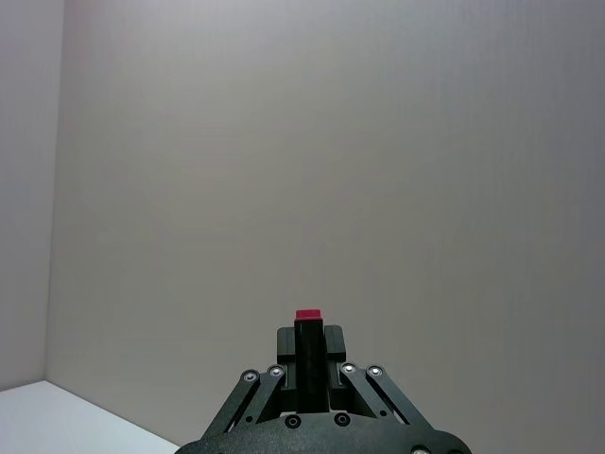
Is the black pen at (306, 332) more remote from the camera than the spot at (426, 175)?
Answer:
nope
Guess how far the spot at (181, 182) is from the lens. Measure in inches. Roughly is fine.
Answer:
22 inches
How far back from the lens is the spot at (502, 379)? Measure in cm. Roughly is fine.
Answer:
32 centimetres
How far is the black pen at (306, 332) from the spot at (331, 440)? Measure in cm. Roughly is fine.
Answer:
6 centimetres
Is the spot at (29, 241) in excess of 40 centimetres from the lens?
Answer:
yep
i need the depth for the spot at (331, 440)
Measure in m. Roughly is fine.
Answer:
0.10 metres
